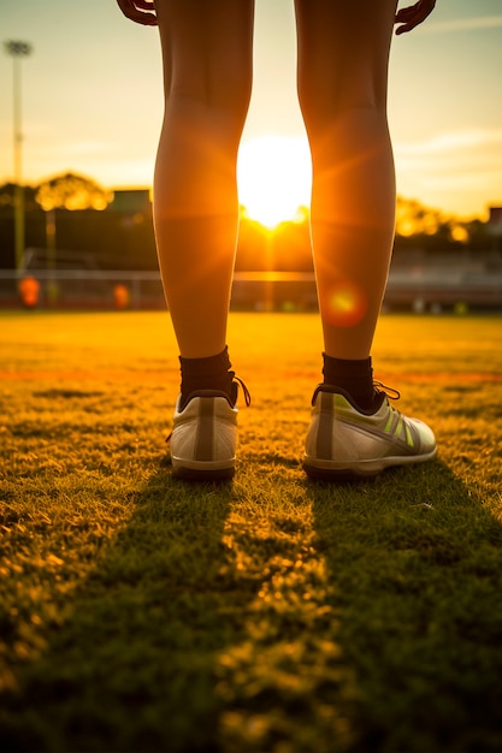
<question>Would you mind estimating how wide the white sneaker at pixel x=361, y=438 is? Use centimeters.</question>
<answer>about 11.5 cm</answer>
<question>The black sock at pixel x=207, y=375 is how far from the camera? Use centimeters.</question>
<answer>about 138.9 cm</answer>
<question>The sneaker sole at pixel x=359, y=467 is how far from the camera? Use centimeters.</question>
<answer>about 135.4 cm</answer>
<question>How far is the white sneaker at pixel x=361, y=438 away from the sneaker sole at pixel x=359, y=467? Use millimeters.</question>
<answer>about 41 mm</answer>
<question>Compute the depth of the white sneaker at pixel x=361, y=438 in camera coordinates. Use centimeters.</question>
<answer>about 136.9 cm</answer>
